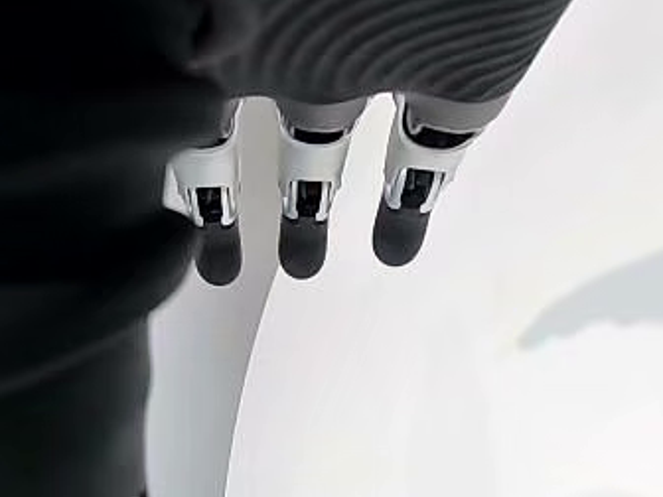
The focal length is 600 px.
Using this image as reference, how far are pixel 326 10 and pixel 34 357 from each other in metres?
0.046

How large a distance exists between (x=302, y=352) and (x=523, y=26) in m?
0.431

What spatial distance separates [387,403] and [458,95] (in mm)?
289

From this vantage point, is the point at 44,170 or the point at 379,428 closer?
the point at 44,170

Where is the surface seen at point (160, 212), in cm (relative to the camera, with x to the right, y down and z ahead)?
(-1.8, -0.4, 6.1)

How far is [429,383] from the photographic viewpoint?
0.322 metres

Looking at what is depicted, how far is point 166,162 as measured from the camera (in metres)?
0.060

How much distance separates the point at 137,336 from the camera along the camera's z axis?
0.062m

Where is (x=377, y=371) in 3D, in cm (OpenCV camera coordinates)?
(2.9, 7.8, 37.3)

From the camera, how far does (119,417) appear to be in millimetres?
61

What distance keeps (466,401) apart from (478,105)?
22.0 centimetres

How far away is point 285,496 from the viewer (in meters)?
0.456

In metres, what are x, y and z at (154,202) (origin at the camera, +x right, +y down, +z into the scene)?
(-0.018, -0.005, 0.060)

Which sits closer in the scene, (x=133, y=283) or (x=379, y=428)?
(x=133, y=283)

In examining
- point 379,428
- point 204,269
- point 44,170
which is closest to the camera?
point 44,170

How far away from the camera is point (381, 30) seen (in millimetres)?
71

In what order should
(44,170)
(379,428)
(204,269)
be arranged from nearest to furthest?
(44,170)
(204,269)
(379,428)

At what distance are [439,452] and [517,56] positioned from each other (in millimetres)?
251

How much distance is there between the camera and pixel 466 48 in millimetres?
77

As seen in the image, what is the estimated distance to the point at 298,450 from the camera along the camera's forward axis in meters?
0.453

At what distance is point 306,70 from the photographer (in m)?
0.075
